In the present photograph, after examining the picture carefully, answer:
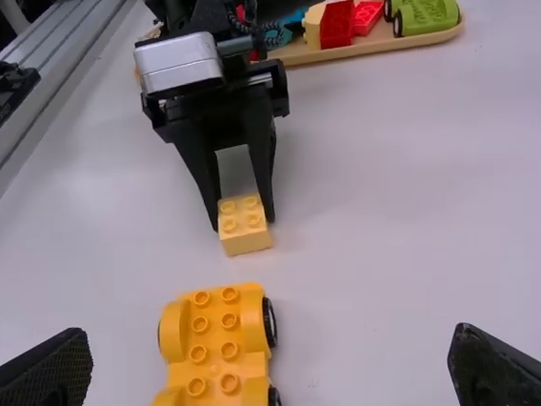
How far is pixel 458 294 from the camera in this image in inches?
8.30

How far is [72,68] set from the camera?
0.491 metres

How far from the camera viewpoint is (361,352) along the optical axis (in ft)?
0.651

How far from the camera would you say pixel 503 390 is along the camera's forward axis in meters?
0.073

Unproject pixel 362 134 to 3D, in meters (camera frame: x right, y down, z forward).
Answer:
(0.078, -0.058, 0.319)

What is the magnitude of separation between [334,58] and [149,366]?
13.82 inches

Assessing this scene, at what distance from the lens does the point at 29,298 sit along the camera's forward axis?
262 mm

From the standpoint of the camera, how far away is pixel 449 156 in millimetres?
284

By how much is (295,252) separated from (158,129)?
12.3 cm

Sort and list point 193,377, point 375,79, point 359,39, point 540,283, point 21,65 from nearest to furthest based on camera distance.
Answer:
point 193,377 → point 540,283 → point 375,79 → point 359,39 → point 21,65

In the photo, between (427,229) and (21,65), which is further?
(21,65)

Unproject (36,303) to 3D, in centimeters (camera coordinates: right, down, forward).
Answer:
(-16.5, 7.1, 25.7)

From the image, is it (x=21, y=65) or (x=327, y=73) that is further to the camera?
(x=21, y=65)

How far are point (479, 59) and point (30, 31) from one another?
0.611 metres

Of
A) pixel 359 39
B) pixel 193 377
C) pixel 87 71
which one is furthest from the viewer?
pixel 87 71

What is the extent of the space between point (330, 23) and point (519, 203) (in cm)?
27.0

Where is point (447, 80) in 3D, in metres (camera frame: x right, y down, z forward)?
(0.165, -0.114, 0.350)

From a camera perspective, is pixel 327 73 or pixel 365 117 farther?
pixel 327 73

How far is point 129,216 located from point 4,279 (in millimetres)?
102

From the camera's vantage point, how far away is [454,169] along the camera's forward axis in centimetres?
27.5

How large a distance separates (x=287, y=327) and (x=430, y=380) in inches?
3.10

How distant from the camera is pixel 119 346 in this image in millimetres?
225

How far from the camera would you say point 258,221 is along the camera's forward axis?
0.792ft
